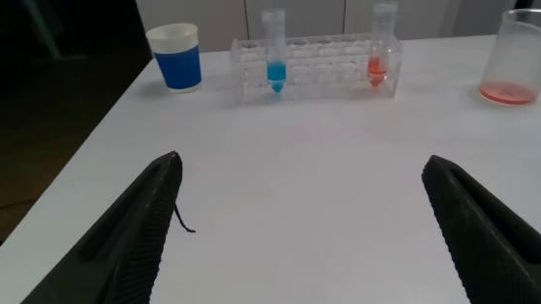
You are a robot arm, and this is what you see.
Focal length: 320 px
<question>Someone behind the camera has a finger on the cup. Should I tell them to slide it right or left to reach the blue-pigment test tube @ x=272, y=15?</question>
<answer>right</answer>
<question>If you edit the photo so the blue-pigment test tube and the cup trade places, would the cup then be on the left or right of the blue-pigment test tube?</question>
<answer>right</answer>
